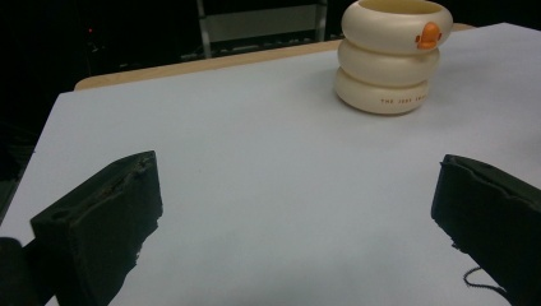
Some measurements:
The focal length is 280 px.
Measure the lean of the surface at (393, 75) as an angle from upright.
1 deg

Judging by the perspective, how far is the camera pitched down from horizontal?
40 deg

